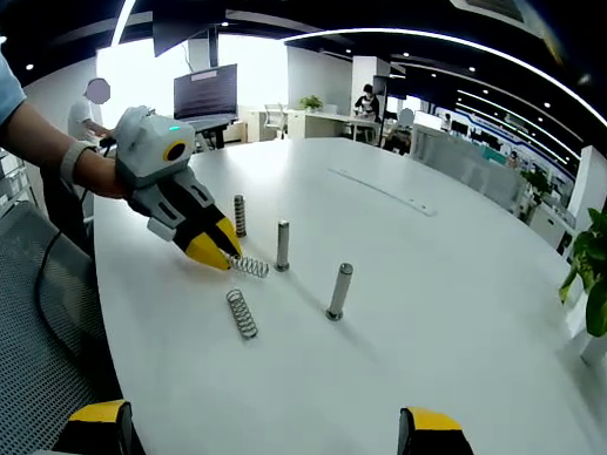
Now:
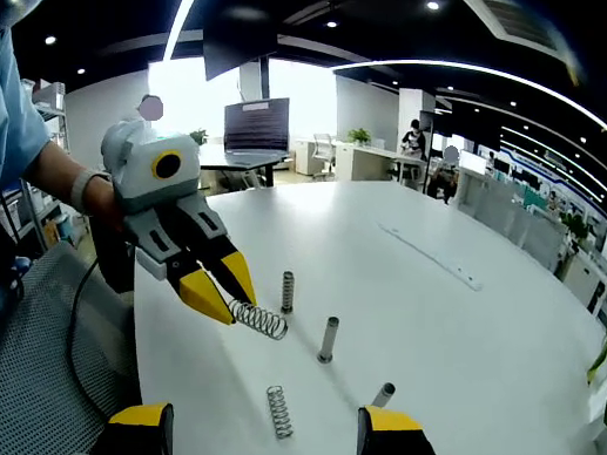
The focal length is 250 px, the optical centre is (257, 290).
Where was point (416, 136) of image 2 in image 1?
[369, 100]
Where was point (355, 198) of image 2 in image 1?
[310, 152]
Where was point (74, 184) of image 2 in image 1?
moved
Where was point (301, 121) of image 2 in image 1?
[251, 92]
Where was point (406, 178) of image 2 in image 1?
[360, 140]
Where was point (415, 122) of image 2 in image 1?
[368, 87]
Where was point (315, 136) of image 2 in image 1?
[266, 106]
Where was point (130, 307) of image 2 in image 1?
[93, 260]
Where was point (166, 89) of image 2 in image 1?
[113, 72]
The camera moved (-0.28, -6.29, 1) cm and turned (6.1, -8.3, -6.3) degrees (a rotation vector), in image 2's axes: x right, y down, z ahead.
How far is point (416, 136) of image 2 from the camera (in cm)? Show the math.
Same point in image 1: (369, 100)
Lens distortion: too large to triangulate
Depth by eye ≈ 279.6 cm
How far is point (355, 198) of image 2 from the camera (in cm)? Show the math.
Same point in image 1: (310, 152)
Lens distortion: too large to triangulate
Depth by eye ≈ 76.2 cm
